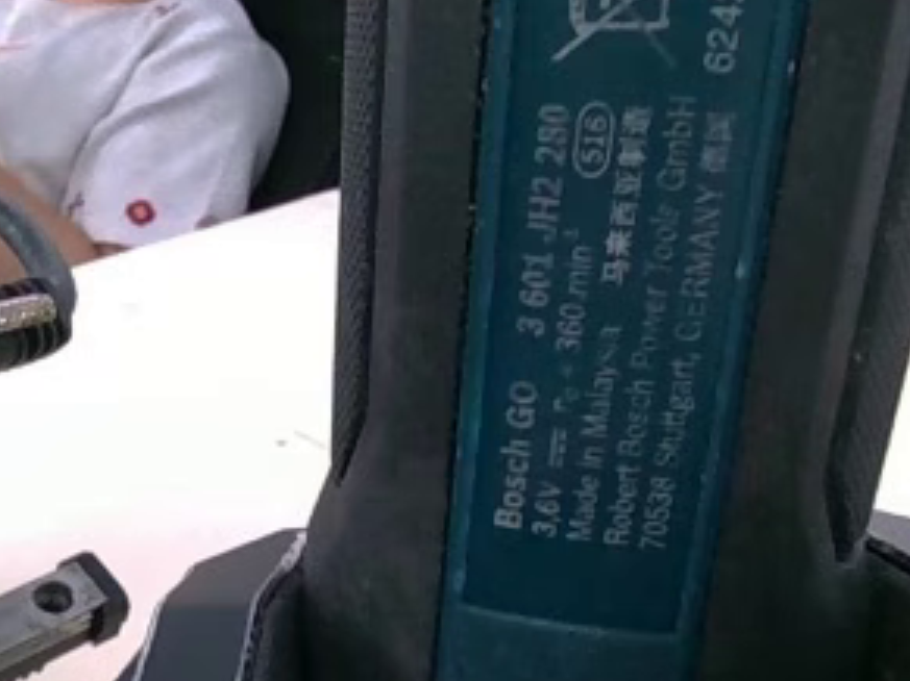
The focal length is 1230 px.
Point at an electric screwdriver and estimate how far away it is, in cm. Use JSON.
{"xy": [664, 20], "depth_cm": 6.1}
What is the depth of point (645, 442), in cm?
6.7
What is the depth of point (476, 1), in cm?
6.3
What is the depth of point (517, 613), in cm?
7.2
